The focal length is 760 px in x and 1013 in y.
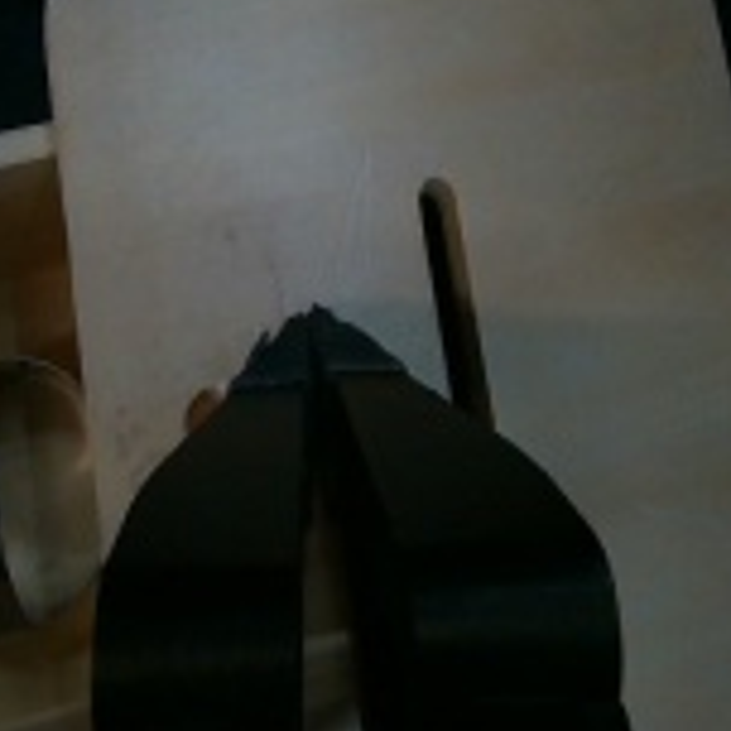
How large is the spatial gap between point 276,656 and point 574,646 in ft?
0.09

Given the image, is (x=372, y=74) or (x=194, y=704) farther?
(x=372, y=74)

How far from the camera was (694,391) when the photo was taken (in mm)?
160

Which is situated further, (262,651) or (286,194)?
(286,194)

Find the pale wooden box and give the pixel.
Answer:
(425, 194)

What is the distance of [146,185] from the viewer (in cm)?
13.5

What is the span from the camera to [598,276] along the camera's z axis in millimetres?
156

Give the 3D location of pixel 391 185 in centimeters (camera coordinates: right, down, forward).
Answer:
(0.5, -2.6, 14.7)

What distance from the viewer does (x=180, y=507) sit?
8.3 cm

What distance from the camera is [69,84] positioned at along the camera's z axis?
0.436ft

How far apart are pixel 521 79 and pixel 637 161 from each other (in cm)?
2.7

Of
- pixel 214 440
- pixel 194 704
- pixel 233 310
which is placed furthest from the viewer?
pixel 233 310

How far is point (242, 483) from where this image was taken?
3.46 inches

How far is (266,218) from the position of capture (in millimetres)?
141

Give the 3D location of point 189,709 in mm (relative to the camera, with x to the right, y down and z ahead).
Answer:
(-17, 24, 72)

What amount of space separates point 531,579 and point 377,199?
0.08 metres

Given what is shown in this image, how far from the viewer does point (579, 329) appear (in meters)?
0.15
